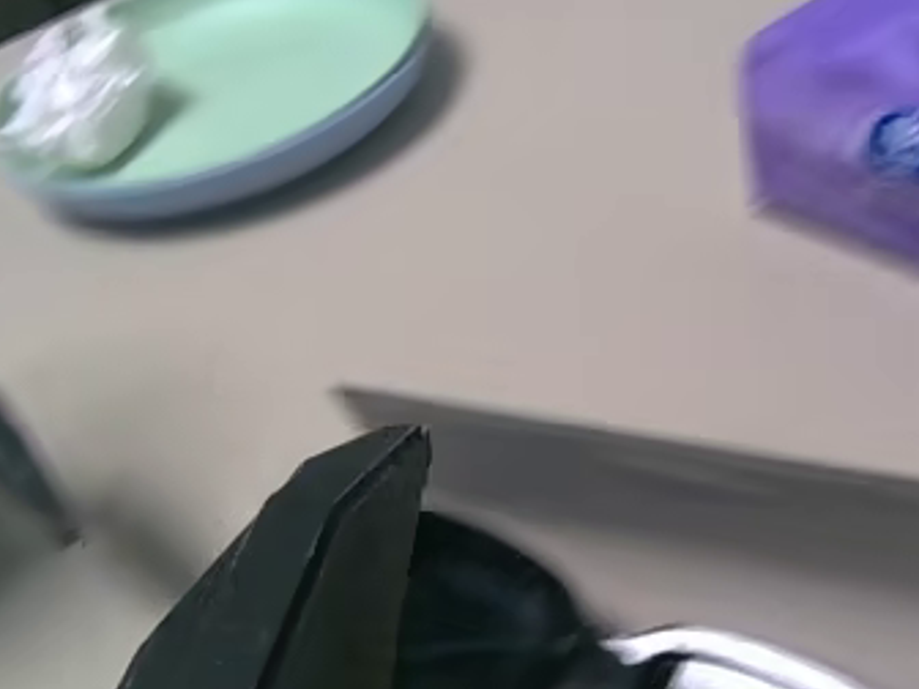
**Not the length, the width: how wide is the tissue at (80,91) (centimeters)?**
The tissue at (80,91): about 5.5 centimeters.

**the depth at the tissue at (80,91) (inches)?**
17.1 inches, roughly.

